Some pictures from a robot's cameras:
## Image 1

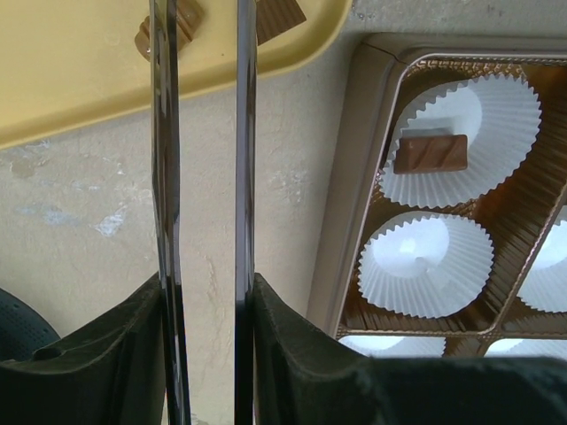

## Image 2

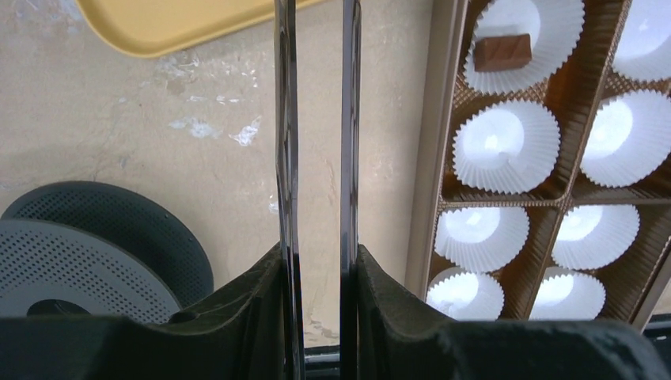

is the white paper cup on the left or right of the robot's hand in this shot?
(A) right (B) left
A

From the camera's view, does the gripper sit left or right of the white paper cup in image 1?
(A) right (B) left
B

